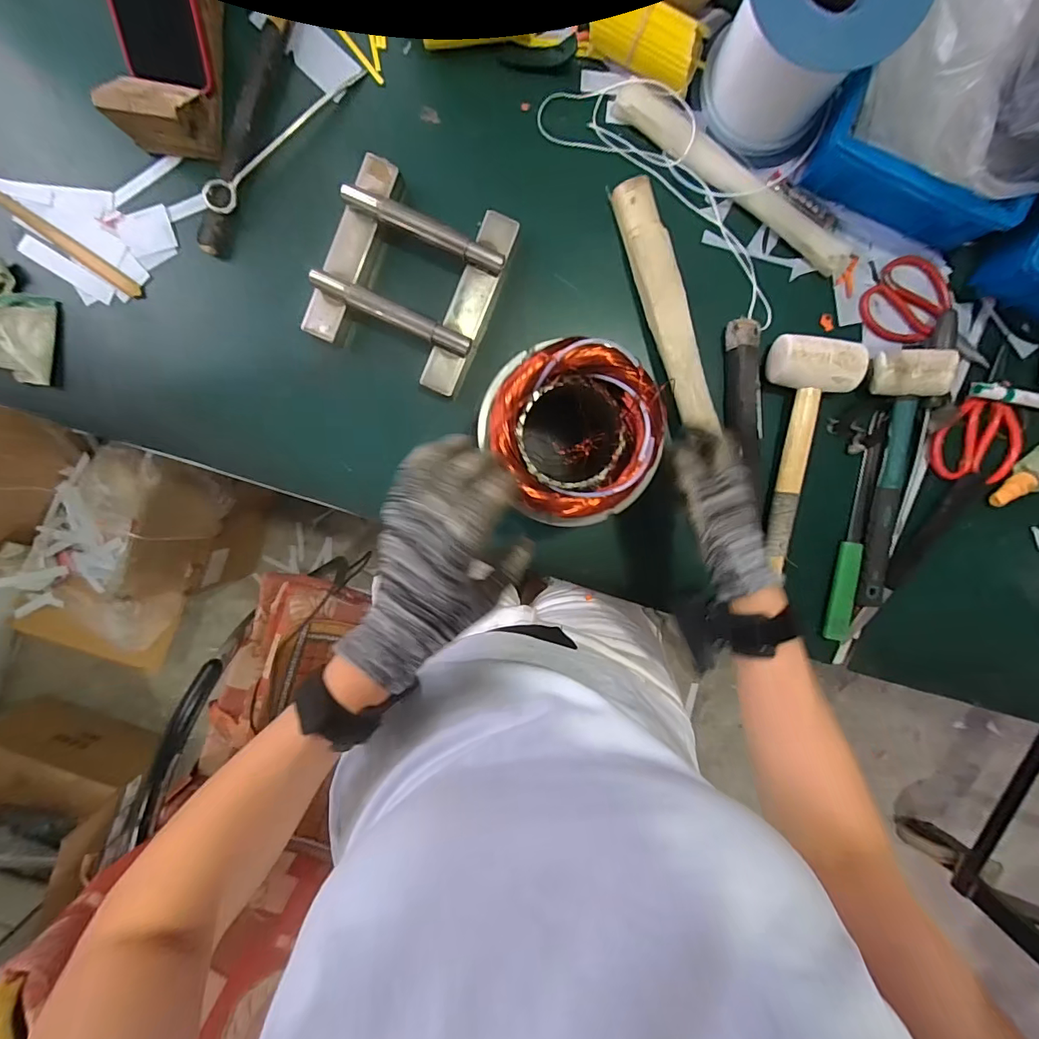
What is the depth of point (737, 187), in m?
0.499
